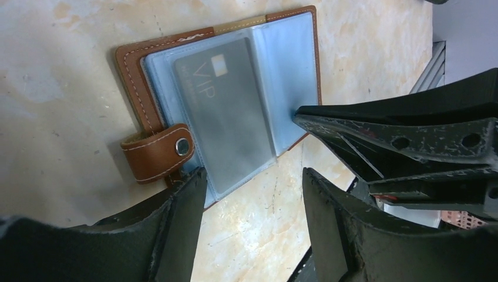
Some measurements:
length estimate for the dark grey credit card = 9cm.
estimated depth of the dark grey credit card = 14cm.
